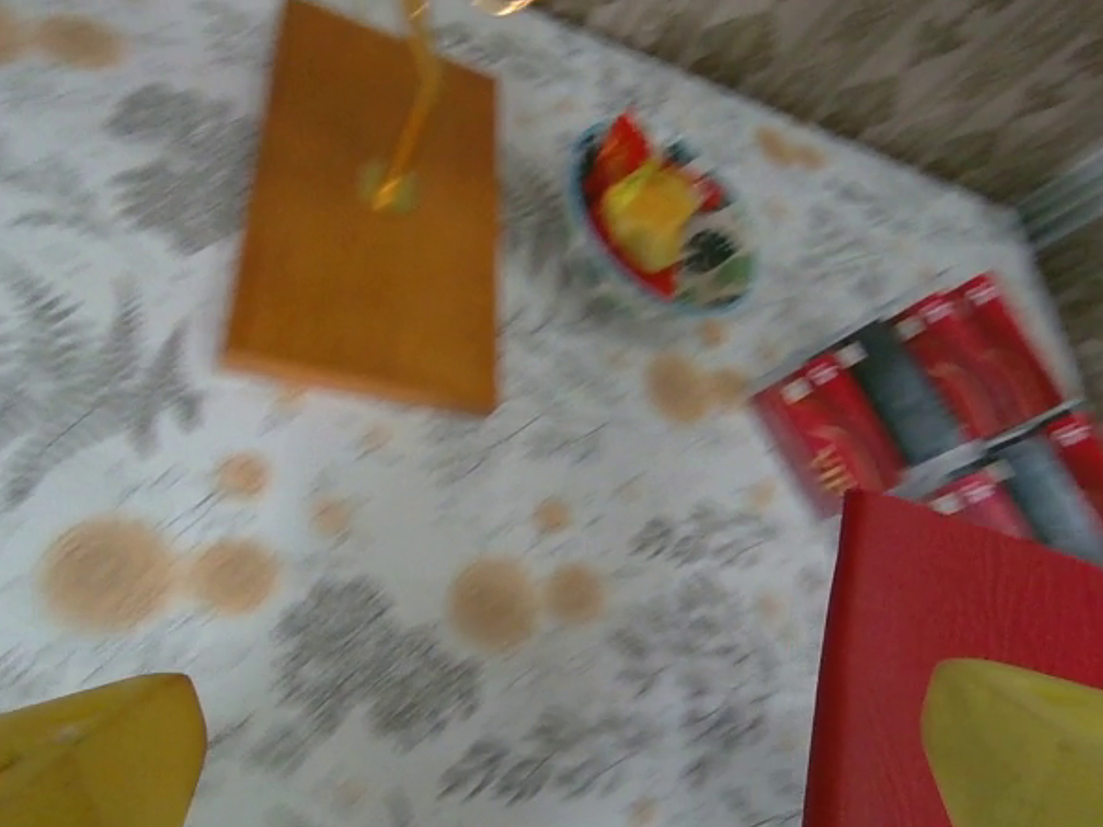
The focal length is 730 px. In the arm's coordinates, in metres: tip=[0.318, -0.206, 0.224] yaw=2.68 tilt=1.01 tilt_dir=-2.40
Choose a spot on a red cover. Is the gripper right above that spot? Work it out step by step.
Red cover: pixel (932, 586)
Going straight down, the gripper lands at: (274, 762)
Gap right in the image ~ 0.101 m
Gap up in the image ~ 0.029 m
Image right, in the arm's axes = (cos(yaw), sin(yaw)) = (cos(2.68), sin(2.68)) = (-0.895, 0.445)
Image up, in the arm's axes = (-sin(yaw), cos(yaw)) = (-0.445, -0.895)
Move = gap right * image right + gap up * image up = 0.101 * (-0.895, 0.445) + 0.029 * (-0.445, -0.895) = (-0.103, 0.019) m
Goal = tip + move = (0.318, -0.206) + (-0.103, 0.019) = (0.215, -0.187) m
Length of the move = sqrt((-0.103)**2 + 0.019**2) = 0.105 m
Lined up (within 0.02 m)? 0.105 >= 0.02, so no
